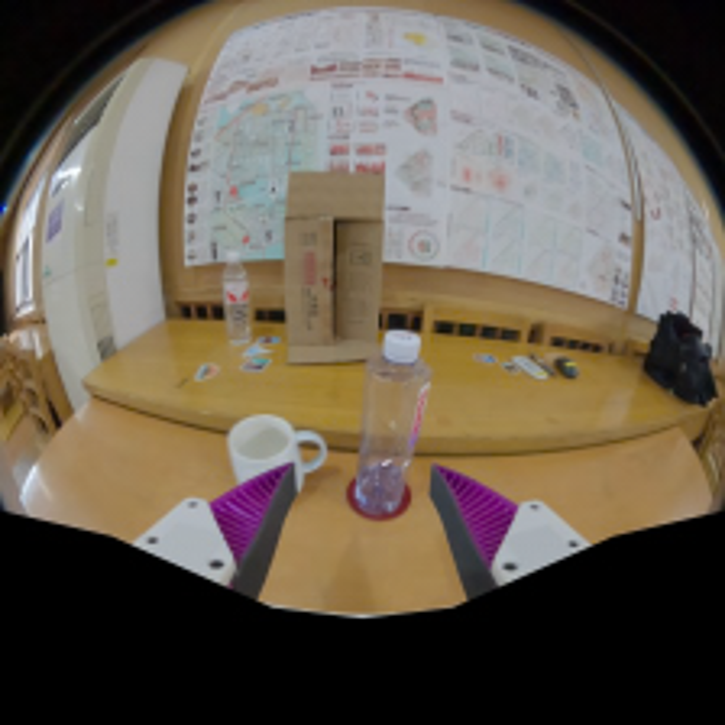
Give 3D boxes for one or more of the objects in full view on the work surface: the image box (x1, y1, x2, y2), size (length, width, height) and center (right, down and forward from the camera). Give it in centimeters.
1. white mug: [227, 414, 327, 492], [11.8, 8.4, 10.1], [-10.5, 13.3, 33.1] cm

